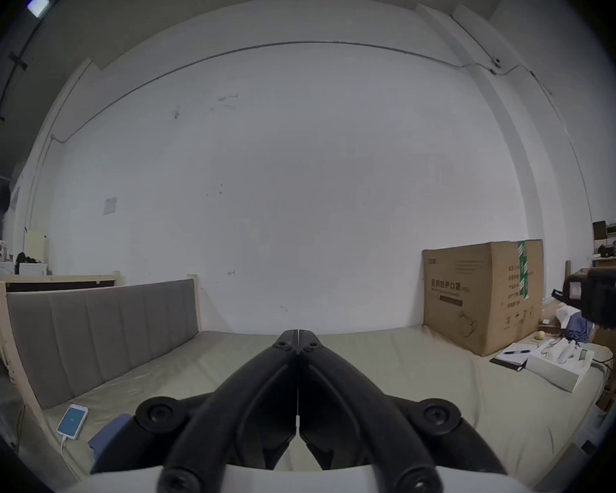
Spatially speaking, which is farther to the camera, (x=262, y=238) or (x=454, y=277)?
(x=262, y=238)

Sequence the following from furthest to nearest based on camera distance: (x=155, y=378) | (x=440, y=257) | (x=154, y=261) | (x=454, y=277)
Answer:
(x=154, y=261)
(x=440, y=257)
(x=454, y=277)
(x=155, y=378)

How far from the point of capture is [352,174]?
1256mm

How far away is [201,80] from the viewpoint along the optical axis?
53.43 inches

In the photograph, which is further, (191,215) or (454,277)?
(191,215)

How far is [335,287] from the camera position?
1.198 meters

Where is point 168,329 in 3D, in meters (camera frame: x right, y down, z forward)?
(-0.714, 0.434, 0.820)

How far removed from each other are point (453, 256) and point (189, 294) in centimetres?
152.0

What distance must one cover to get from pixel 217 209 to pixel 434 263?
4.684ft

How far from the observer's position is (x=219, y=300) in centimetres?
119.8

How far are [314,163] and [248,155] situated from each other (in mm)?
468

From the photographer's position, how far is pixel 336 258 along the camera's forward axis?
1213mm

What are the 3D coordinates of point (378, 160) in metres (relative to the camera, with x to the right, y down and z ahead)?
(0.491, -0.593, 1.263)

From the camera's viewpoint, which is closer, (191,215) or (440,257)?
(440,257)

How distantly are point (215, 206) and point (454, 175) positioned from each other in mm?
1799

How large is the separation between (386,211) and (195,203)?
1.305m

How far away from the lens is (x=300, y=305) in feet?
3.908

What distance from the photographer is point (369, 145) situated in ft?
4.178

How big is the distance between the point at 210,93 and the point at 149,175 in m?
0.911

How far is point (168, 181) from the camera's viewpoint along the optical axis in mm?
1272

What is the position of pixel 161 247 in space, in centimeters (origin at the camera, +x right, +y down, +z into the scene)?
(-108.3, 0.6, 123.1)

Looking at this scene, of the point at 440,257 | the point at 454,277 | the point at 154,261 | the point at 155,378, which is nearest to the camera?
the point at 155,378

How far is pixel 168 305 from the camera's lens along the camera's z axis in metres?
0.857
